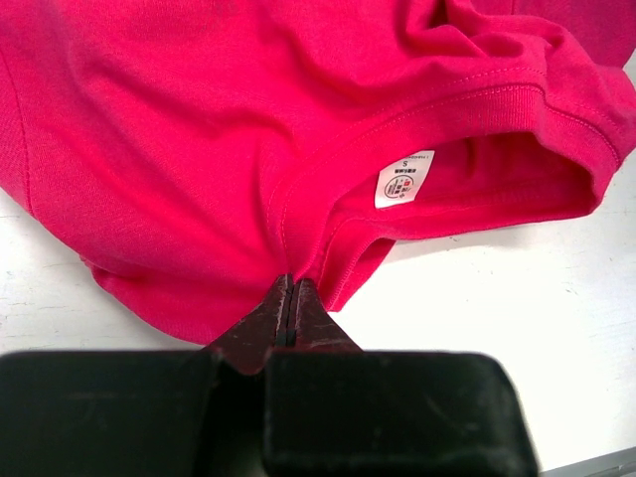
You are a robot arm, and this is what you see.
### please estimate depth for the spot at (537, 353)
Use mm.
Around 247 millimetres

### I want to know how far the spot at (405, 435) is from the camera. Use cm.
Around 3.0 centimetres

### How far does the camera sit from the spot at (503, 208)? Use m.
Around 0.209 metres

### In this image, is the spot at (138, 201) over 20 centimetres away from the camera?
No

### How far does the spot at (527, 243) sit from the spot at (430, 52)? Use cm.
Around 13.6 centimetres

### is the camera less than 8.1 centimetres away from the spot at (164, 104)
No

